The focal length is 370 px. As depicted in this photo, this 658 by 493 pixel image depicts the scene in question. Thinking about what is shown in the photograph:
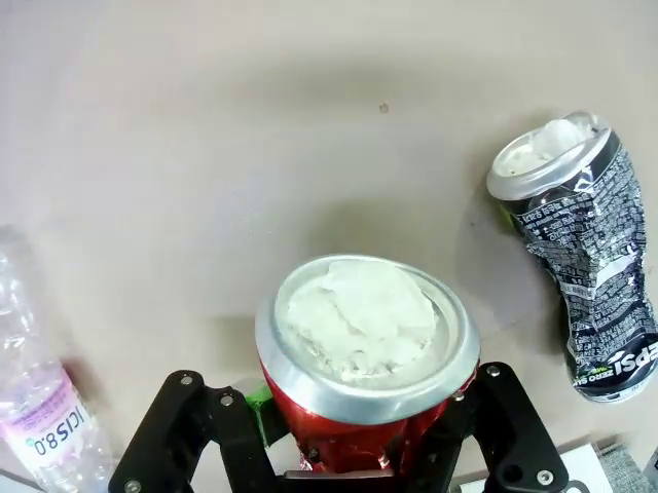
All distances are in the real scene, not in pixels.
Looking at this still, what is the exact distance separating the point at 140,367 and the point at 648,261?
0.942 ft

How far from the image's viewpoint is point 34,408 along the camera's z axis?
122mm

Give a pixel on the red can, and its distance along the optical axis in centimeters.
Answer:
(365, 350), 9.2 centimeters

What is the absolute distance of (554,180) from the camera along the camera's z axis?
103mm

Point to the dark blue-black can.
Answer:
(581,278)

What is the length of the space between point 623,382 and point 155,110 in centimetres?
23.9

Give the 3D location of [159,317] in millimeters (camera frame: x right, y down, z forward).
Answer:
(-76, 29, 154)

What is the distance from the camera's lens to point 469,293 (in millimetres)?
160

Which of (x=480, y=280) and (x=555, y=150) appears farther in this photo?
(x=480, y=280)

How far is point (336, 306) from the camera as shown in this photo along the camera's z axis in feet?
0.32

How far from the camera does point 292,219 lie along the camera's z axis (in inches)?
5.76

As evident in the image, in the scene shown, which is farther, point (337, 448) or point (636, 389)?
point (636, 389)

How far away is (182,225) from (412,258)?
96mm

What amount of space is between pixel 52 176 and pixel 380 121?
14.6 centimetres

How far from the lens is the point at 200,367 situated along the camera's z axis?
6.38 inches

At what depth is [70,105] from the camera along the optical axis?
0.412ft

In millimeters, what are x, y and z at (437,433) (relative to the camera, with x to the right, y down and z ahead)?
(28, 47, 86)

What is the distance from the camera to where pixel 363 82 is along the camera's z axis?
133 mm

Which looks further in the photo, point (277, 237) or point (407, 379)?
point (277, 237)
